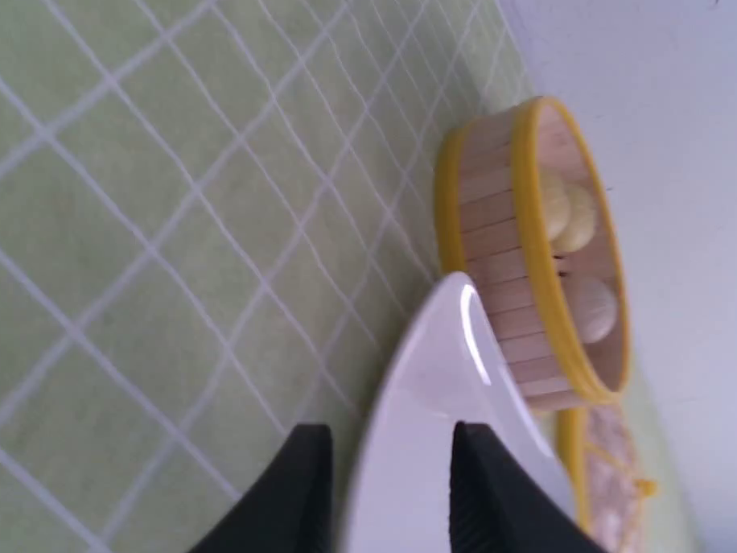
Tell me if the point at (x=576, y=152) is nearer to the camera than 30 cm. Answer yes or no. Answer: no
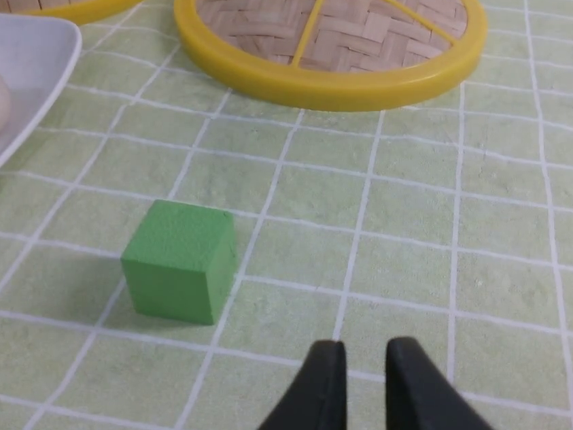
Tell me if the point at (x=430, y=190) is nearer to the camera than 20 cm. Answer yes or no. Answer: no
